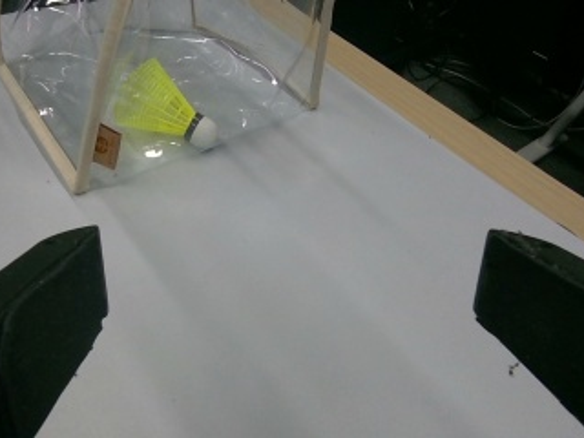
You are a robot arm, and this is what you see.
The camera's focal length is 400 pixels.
Prompt: Based on this photo, what's the distance between the shuttlecock at 157,110 and pixel 391,241 (inches)?
Response: About 8.6 inches

Prompt: Along the viewing direction, how far away is pixel 354,72 (inches)?
Response: About 20.2 inches

Prompt: distance camera pixel 126,263
Report lengths in inches.
Response: About 10.4 inches

Prompt: Depth to the shuttlecock at 157,110, please. Report lengths in inches.
Response: About 12.7 inches

